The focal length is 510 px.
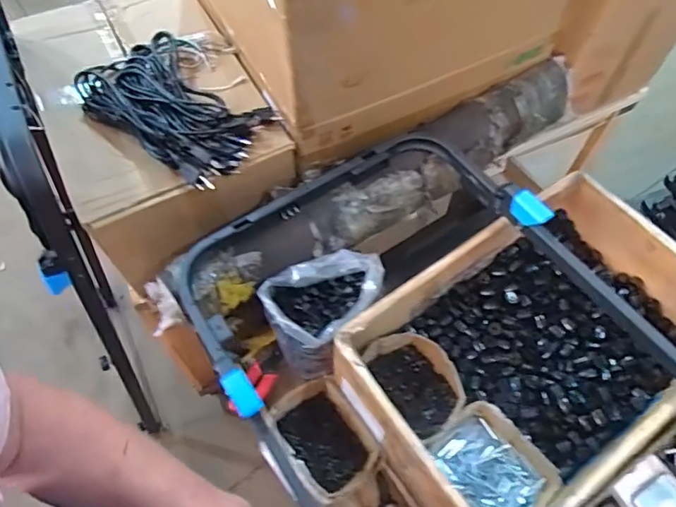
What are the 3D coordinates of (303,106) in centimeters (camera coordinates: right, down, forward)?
(-5.2, -22.4, 77.9)

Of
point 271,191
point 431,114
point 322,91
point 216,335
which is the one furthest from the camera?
point 431,114

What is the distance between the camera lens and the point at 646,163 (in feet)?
6.750

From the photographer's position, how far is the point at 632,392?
78.4cm

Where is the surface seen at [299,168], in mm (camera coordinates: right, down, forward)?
(-66, -145, 877)

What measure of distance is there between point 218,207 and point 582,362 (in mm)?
643

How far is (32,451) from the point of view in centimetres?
44.3

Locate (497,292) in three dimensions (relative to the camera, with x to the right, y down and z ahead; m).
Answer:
(0.277, 0.068, 0.893)

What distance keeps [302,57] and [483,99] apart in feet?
1.324

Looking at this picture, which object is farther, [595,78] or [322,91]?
[595,78]

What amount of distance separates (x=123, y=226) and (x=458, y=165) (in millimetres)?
529

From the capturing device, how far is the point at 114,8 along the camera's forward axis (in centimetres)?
104.1

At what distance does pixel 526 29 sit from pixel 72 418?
883 millimetres

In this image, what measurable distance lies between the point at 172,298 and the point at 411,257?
0.485m

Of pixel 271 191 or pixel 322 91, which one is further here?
pixel 271 191

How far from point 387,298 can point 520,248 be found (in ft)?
1.049

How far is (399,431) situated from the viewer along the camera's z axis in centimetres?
66.5

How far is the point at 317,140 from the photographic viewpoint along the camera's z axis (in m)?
0.851

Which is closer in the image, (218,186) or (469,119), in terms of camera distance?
(218,186)

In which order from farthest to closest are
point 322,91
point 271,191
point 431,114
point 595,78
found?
1. point 595,78
2. point 431,114
3. point 271,191
4. point 322,91

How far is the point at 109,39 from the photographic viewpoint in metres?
1.022

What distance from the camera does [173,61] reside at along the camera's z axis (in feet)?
3.090

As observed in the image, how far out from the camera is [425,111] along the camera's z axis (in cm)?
92.3
